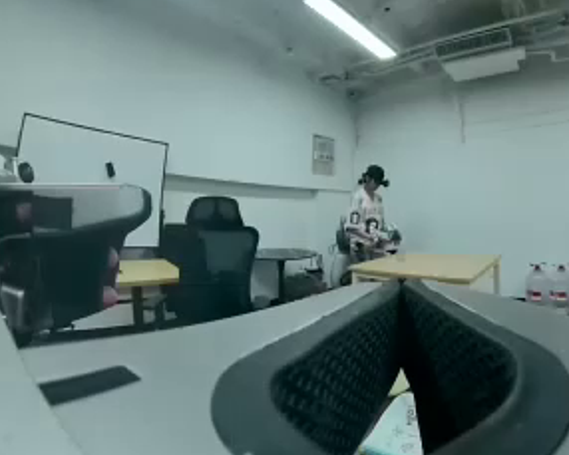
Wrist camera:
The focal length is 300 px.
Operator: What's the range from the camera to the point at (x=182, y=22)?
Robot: About 280.7 cm.
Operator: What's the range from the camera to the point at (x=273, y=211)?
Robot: About 381.7 cm.
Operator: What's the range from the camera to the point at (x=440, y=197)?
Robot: About 351.0 cm.
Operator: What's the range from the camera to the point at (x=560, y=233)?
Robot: About 237.5 cm.
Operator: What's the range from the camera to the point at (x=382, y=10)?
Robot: About 265.6 cm.
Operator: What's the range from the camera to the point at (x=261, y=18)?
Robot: About 299.7 cm.
